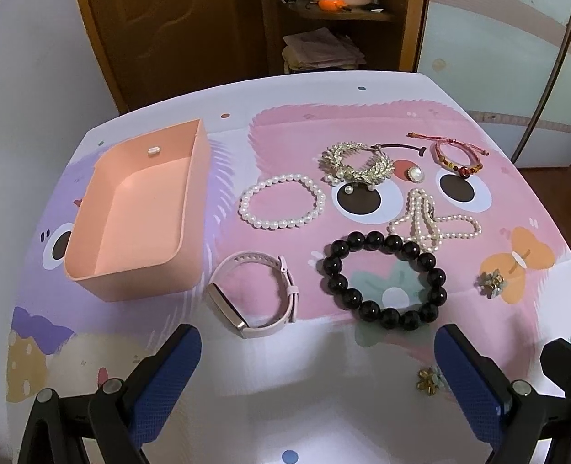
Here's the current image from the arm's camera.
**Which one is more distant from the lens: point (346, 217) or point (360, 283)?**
point (346, 217)

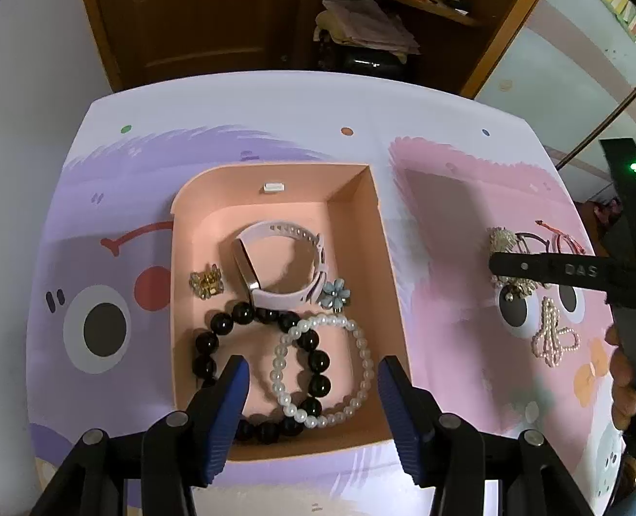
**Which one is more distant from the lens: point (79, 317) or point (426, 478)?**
point (79, 317)

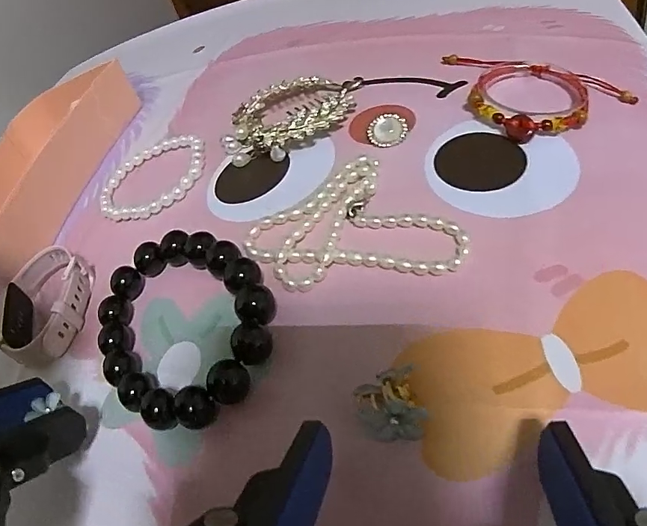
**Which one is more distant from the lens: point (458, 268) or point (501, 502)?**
point (458, 268)

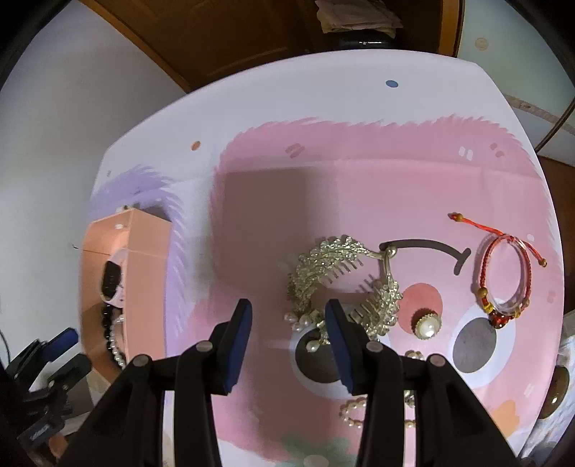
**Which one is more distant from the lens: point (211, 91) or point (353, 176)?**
point (211, 91)

